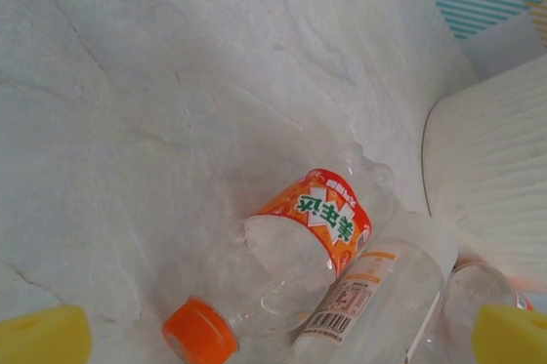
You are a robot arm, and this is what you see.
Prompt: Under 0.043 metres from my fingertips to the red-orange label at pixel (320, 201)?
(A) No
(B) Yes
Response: A

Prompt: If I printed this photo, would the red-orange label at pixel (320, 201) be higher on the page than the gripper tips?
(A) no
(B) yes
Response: B

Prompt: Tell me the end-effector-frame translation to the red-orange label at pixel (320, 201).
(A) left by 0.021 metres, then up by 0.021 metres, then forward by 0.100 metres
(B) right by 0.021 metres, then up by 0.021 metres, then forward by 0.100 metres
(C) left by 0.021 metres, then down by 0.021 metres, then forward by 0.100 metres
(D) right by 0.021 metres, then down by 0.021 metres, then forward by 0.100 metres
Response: D

